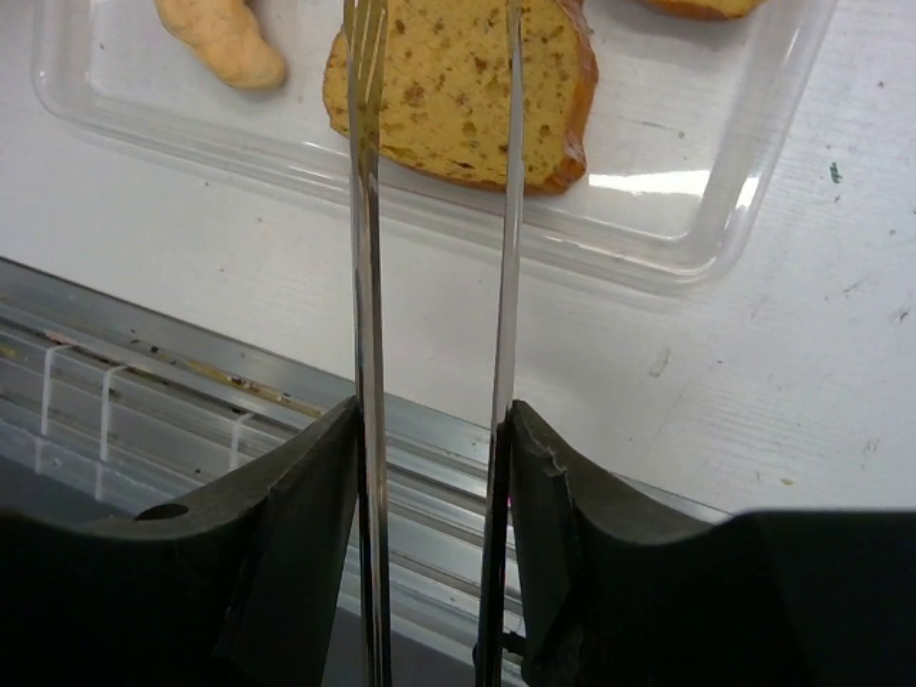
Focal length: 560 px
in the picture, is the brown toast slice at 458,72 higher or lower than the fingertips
Higher
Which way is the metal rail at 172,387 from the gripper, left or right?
Left
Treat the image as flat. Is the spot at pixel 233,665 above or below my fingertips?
Below
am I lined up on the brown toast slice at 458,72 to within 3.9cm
Yes
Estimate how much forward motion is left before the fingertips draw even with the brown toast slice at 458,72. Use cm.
About 15.7cm
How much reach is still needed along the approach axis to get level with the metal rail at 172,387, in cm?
About 12.0cm
